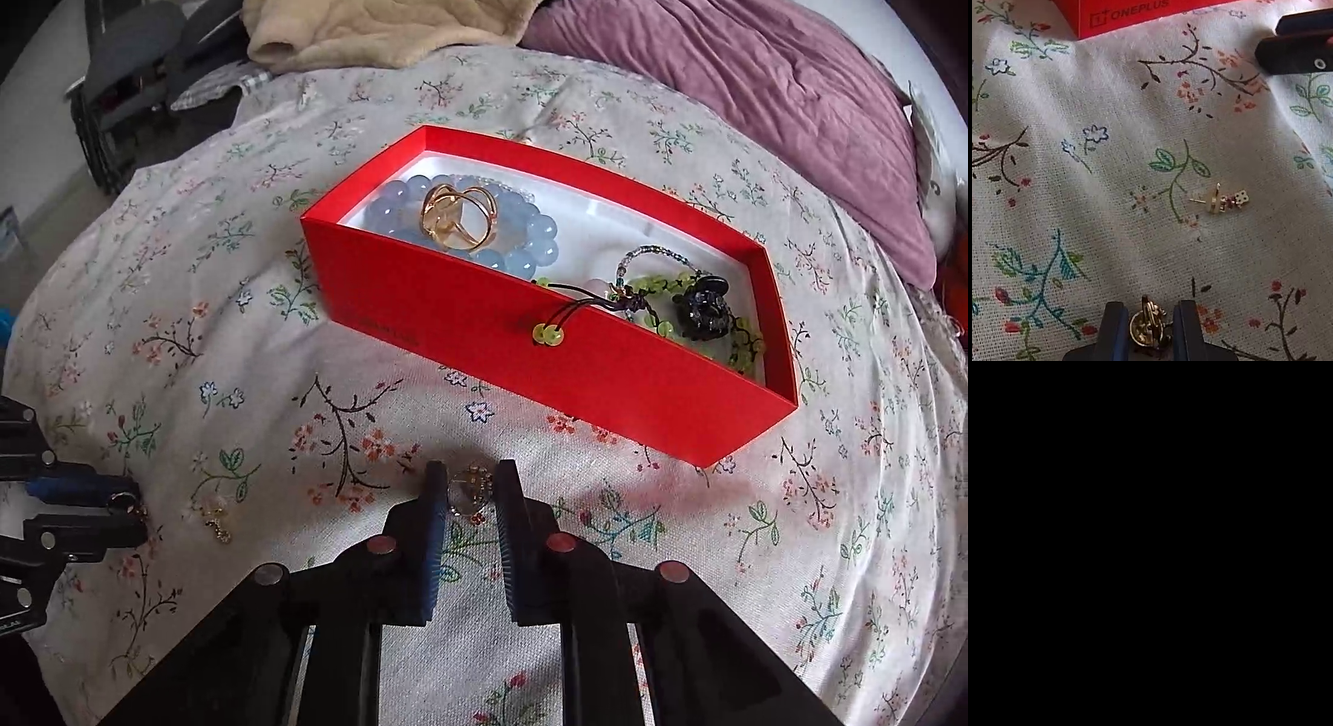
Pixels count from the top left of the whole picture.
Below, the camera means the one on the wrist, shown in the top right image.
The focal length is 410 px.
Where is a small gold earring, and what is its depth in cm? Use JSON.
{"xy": [1149, 323], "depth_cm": 11.7}
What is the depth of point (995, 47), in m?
0.15
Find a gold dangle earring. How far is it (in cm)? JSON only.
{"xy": [1226, 202], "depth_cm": 14.3}
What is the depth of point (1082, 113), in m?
0.15
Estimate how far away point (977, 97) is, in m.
0.14
